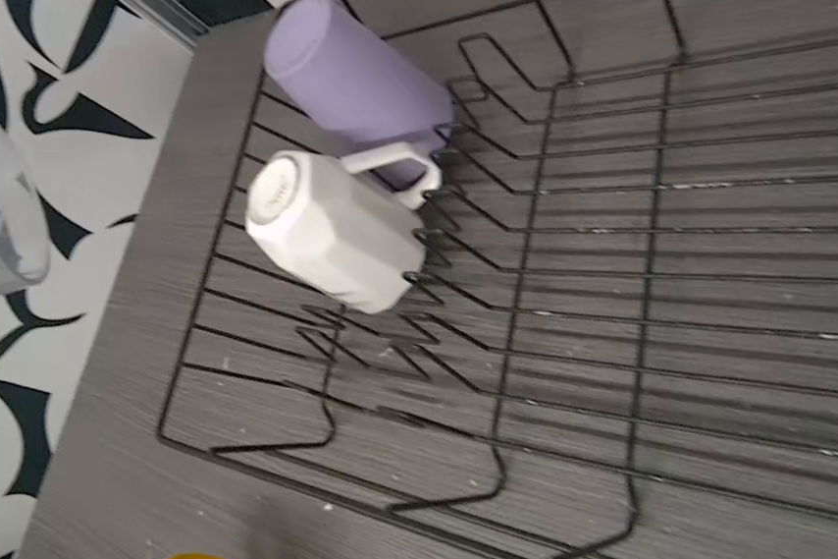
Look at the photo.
(1) need width of the lilac tumbler
Solution: 6.8 cm.
(2) what depth is the lilac tumbler at
Solution: 41.7 cm.
(3) What's the physical length of the lilac tumbler?
Solution: 13.3 cm.
